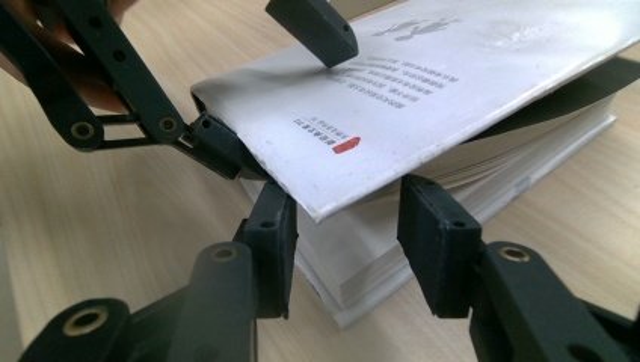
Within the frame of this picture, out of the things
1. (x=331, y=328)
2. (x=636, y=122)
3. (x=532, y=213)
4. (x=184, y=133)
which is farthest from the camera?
(x=636, y=122)

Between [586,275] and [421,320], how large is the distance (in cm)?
8.1

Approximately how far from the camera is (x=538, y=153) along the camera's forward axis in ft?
0.569

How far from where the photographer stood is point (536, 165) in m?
0.180

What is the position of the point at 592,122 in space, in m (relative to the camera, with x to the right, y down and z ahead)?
(0.161, -0.035, 0.191)

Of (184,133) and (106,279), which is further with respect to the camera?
(106,279)

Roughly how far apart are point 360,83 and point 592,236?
0.139 metres

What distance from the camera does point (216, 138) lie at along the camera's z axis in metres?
0.115

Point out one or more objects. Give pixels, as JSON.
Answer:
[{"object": "page block", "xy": [355, 264]}]

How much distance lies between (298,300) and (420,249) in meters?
0.081

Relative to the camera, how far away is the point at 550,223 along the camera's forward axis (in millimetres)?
165

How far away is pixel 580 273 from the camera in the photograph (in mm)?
149

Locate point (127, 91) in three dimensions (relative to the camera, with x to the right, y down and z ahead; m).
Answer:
(-0.058, -0.028, 0.099)

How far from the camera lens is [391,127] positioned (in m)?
0.093

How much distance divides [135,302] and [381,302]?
0.368 feet

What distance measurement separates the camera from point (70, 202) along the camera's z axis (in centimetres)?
18.6

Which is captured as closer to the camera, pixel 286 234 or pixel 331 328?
pixel 286 234

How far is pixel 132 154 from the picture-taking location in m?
0.206
